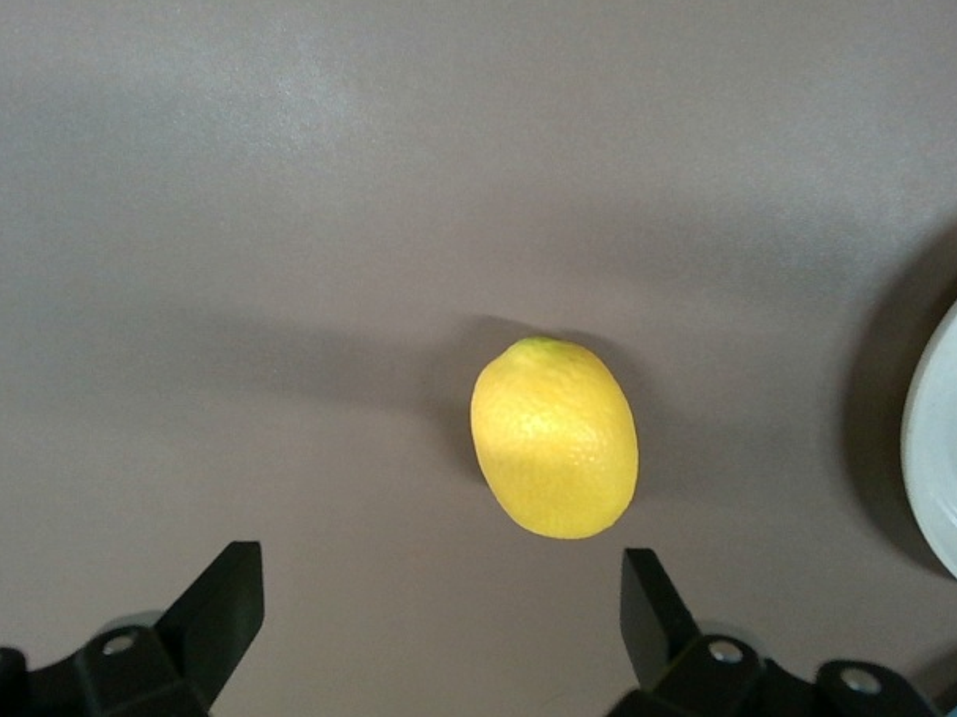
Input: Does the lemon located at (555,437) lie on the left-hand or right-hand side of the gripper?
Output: right
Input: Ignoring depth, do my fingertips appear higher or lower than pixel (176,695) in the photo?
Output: higher
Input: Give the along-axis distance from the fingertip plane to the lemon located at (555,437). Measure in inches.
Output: 2.1 inches
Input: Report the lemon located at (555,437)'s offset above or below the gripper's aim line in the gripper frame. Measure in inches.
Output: up by 1.0 inches
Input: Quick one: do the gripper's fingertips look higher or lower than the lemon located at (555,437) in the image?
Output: lower
